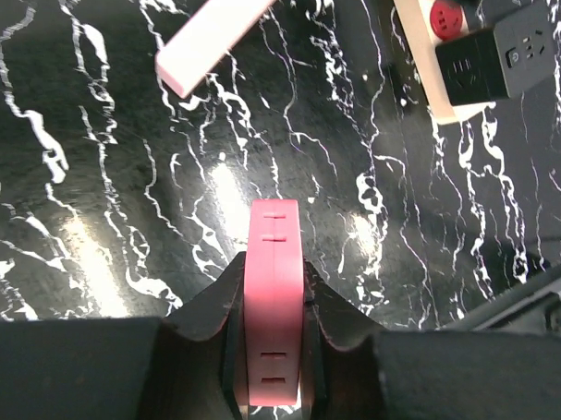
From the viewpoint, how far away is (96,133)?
267 mm

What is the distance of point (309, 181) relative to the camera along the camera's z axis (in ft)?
1.087

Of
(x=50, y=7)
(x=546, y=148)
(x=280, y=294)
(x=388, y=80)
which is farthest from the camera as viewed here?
(x=546, y=148)

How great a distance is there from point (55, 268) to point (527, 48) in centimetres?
40.1

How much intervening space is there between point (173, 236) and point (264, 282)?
21.4cm

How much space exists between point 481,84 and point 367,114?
0.319 feet

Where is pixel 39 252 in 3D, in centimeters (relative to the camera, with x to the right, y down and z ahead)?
(-17.8, 3.1, 26.2)

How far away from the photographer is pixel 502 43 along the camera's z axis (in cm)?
27.3

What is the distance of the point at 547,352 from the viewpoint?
3.3 centimetres

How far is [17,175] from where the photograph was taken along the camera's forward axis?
0.253 metres

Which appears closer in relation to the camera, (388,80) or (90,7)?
(90,7)

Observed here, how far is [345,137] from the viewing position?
0.339m

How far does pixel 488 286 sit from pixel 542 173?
6.09 inches

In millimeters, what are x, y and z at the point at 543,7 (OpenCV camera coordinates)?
(208, -160, 285)

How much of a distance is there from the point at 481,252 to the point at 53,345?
46.4cm

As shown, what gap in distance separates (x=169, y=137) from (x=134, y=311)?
144mm

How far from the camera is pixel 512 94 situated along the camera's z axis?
0.930ft

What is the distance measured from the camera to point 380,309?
0.376 metres

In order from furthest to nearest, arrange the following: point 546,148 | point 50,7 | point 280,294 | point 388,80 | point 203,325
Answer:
point 546,148 → point 388,80 → point 50,7 → point 280,294 → point 203,325

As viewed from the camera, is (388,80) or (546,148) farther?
(546,148)

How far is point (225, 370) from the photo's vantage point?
0.224 ft

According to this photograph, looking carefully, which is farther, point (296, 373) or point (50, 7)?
point (50, 7)

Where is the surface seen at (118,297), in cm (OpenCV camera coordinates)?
(-12.9, 7.0, 28.5)
